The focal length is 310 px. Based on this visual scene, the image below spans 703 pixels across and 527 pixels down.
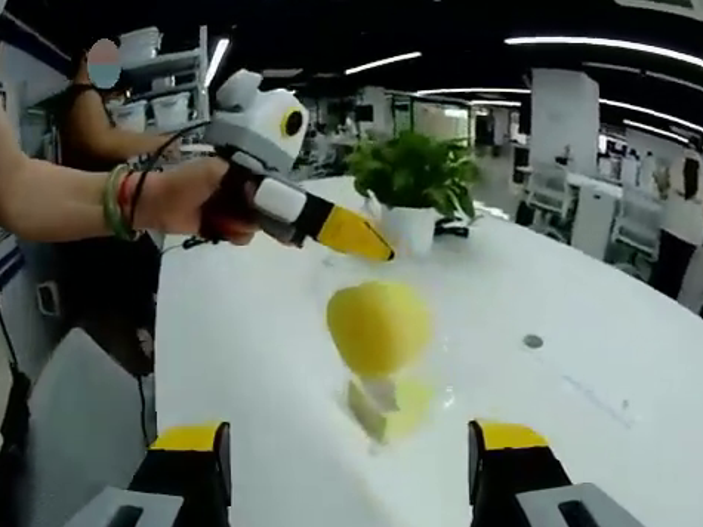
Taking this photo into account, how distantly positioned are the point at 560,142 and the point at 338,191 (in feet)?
15.25

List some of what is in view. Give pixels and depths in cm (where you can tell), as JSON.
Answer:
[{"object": "potted plant", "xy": [418, 182], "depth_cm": 71.5}, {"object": "tabletop", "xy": [613, 427]}, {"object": "block", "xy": [389, 403]}]

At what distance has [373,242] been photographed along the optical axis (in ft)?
0.68

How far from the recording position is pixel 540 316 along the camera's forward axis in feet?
1.78

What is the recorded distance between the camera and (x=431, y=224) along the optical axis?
0.80 meters

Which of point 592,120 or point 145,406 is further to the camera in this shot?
point 592,120

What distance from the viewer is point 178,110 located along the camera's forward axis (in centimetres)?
185.9

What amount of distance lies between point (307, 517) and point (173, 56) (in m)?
2.47

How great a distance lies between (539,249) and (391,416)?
0.79 meters

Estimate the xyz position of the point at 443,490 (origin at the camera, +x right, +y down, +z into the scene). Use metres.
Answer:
(0.100, 0.241, 0.260)

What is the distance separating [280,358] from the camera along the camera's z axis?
0.47m

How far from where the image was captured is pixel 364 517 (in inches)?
9.39

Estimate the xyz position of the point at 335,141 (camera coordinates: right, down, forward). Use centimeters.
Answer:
(-29.0, -223.7, 541.2)

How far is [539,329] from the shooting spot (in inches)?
19.85

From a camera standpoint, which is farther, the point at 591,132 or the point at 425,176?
the point at 591,132

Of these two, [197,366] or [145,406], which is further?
[197,366]

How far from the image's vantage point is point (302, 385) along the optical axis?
0.42 meters

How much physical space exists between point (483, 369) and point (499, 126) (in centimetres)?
563.7
